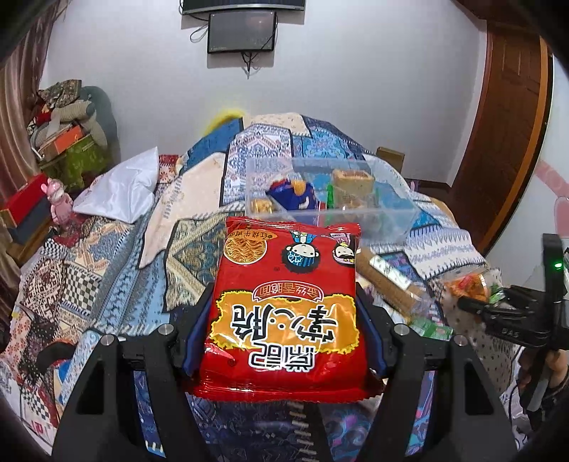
### Point to a red noodle packet, then give the depth in inches. Don't guess: give "unknown" if it isn't shown.
(286, 306), 3 inches

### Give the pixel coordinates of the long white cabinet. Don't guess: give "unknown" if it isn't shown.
unknown

